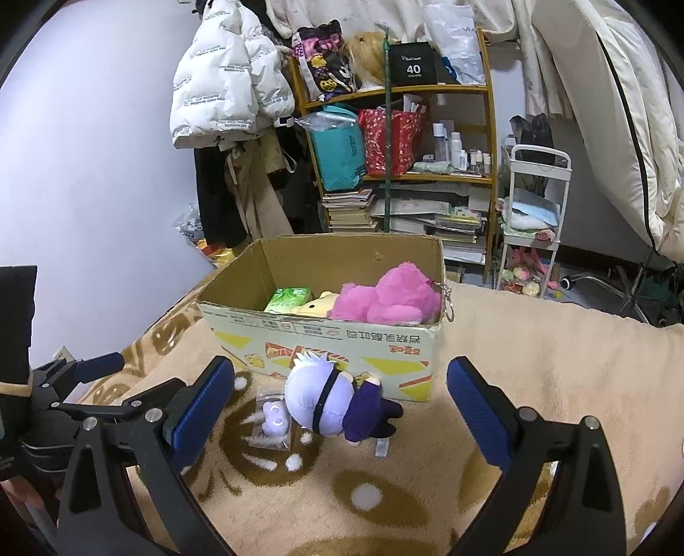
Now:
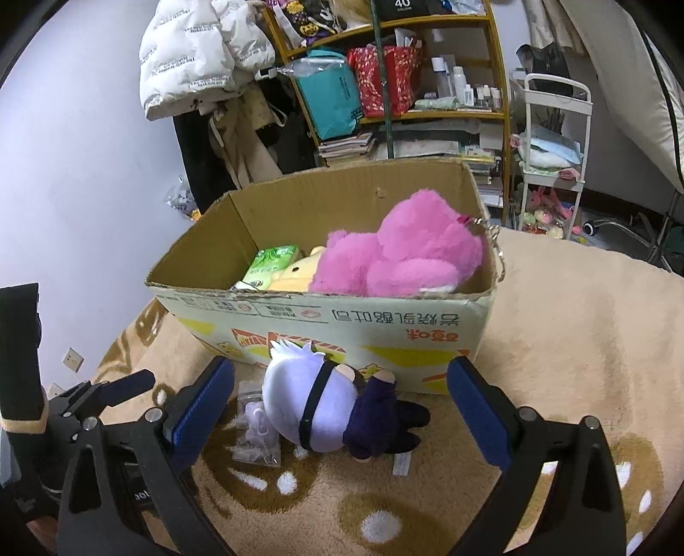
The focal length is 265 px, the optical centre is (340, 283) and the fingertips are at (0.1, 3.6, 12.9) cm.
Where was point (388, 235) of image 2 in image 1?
[383, 289]
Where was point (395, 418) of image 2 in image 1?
[379, 412]
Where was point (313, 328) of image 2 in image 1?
[331, 343]
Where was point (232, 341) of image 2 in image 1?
[260, 353]
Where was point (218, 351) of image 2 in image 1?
[241, 363]
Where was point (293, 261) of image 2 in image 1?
[307, 300]
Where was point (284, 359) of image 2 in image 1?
[305, 365]
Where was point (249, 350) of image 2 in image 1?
[272, 361]
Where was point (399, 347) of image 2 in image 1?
[384, 358]
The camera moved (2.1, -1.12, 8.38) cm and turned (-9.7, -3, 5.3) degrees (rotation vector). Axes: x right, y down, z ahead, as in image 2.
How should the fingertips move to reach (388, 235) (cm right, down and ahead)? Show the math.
In image 1: (383, 289)
Lens distortion: small
Without the rotation = (383, 289) rotated by (9.7, 3, -5.3) degrees = (396, 239)
Parallax in x = 396 - 388 = 8 px, too small to triangulate
Depth ≈ 13.2 cm
Right of the camera = (x - centre x) · depth / focal length = (388 - 340) · 13.2 / 265 = 2.4 cm
Down from the camera = (y - centre y) · depth / focal length = (235 - 283) · 13.2 / 265 = -2.4 cm
Offset = (right, down, depth) - fingertips = (2.4, -2.4, 13.2) - (0.1, 3.6, 12.9) = (2.3, -6.0, 0.3) cm
Between the fingers? no
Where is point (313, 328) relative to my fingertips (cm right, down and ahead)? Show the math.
In image 1: (331, 343)
Lens distortion: small
Without the rotation = (331, 343) rotated by (9.7, 3, -5.3) degrees = (348, 297)
Parallax in x = 348 - 313 = 35 px
Pixels from centre = 348 - 340 = 8 px
Depth = (focal length · move right - pixels from centre · move ahead) / parallax = (265 · 2.1 - 8 · 8.38) / 35 = (556.5 - 67.04) / 35 = 489.46 / 35 = 14.0 cm
Right of the camera = (x - centre x) · depth / focal length = (313 - 340) · 14.0 / 265 = -1.4 cm
Down from the camera = (y - centre y) · depth / focal length = (328 - 283) · 14.0 / 265 = 2.4 cm
Offset = (right, down, depth) - fingertips = (-1.4, 2.4, 14.0) - (0.1, 3.6, 12.9) = (-1.5, -1.2, 1.1) cm
Between the fingers? maybe
